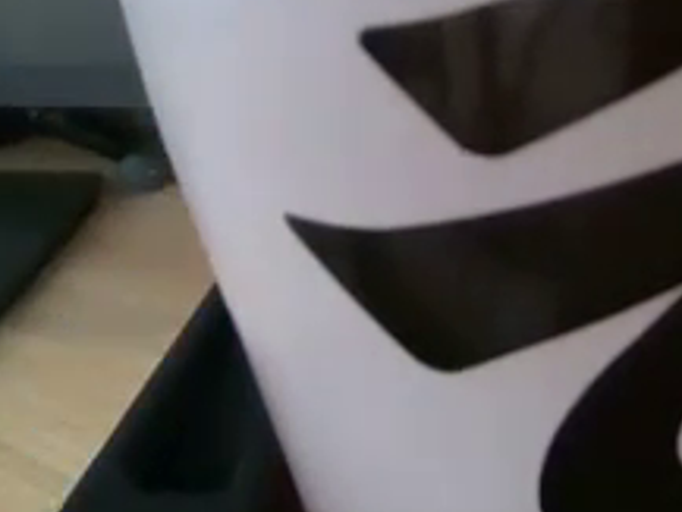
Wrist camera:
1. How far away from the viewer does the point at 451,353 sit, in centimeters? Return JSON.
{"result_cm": 6.1}
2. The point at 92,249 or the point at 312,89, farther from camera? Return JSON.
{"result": "point at 92,249"}
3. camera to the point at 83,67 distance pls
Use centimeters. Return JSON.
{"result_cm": 39.7}
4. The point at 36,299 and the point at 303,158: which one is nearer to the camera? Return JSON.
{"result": "point at 303,158"}
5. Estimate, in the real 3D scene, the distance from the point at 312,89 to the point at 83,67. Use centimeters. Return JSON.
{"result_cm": 35.8}
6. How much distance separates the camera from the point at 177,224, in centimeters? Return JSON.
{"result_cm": 51.8}
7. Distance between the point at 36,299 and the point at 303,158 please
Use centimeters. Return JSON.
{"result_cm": 43.9}
